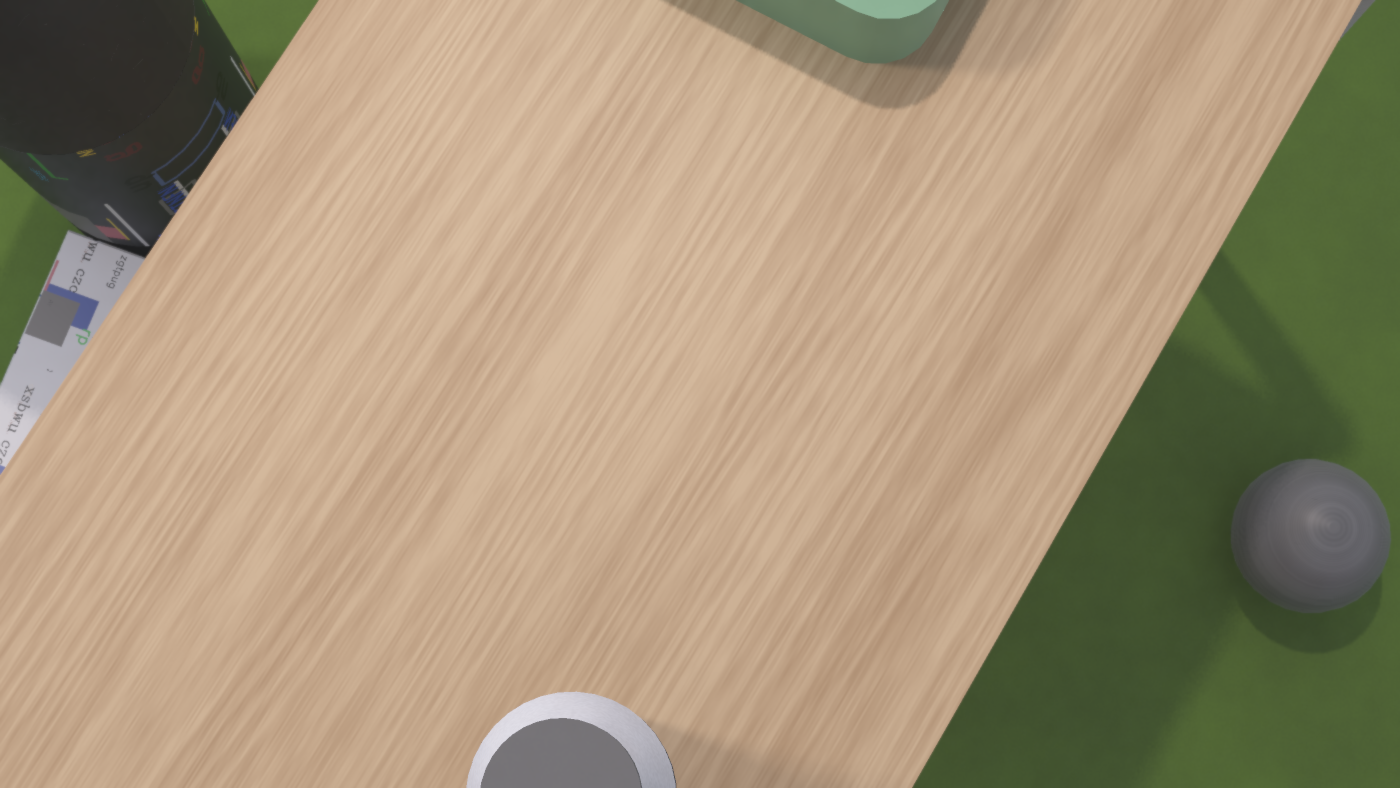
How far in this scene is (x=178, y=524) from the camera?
509mm

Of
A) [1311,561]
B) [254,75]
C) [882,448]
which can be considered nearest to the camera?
[882,448]

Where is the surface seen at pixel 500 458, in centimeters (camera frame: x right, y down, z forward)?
(-5.0, 1.6, 51.3)

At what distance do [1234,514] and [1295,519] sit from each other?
0.031 metres

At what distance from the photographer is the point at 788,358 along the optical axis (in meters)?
0.518

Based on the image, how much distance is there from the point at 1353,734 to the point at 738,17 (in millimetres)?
407

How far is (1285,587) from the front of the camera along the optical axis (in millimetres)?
744

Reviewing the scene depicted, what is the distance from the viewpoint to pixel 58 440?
1.682ft

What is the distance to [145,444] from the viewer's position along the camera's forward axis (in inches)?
20.19

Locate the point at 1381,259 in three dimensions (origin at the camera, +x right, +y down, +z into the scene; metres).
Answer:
(0.268, -0.053, 0.811)

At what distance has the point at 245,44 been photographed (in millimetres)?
822

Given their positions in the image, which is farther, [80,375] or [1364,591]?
[1364,591]

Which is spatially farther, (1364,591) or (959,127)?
(1364,591)

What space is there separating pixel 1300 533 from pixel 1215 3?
0.263 metres

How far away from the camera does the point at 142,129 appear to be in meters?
0.659

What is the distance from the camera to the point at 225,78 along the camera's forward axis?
2.316 feet

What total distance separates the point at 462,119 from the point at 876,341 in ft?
0.395

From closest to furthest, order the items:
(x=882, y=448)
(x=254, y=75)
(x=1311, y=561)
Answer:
(x=882, y=448) < (x=1311, y=561) < (x=254, y=75)

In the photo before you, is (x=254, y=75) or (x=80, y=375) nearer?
(x=80, y=375)

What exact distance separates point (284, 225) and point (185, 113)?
0.173 metres

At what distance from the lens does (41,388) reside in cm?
75.6

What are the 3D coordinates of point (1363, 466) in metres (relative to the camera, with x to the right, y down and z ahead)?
(0.256, 0.028, 0.795)

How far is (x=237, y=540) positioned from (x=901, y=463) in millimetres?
166
